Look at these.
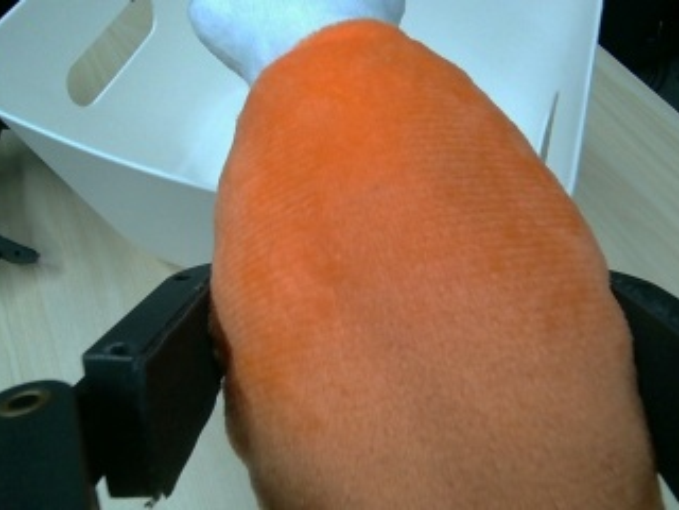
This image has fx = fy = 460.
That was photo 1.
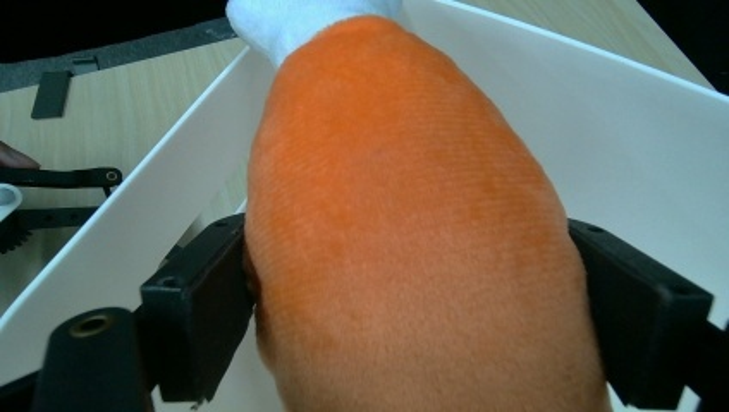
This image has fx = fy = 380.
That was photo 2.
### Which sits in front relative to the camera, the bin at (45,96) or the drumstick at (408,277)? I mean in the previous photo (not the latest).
The drumstick.

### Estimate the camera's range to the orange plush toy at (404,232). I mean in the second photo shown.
63 mm.

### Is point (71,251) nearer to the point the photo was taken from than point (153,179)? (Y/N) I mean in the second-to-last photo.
N.

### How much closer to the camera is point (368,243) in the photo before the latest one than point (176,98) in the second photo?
234 mm.

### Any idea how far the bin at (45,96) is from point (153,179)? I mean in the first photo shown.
113 mm.

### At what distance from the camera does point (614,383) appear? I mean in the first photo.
65 mm.

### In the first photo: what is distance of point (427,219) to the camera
65 mm.

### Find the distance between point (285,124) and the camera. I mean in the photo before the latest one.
74 mm.

